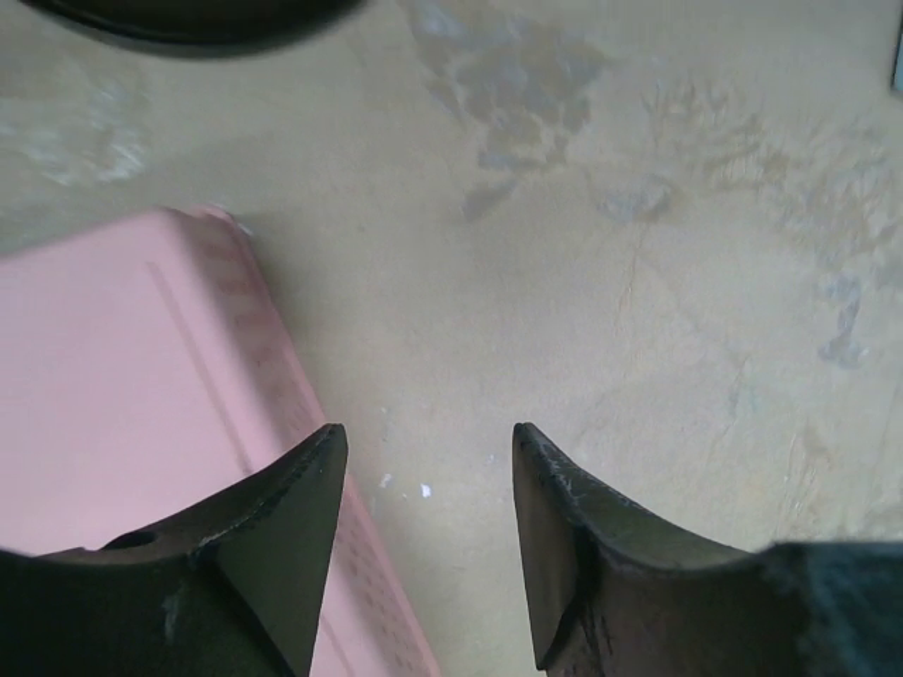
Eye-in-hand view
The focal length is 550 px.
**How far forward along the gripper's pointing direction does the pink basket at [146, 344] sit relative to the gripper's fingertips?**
around 3.6 cm

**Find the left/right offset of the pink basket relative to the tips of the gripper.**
9.1 cm to the left

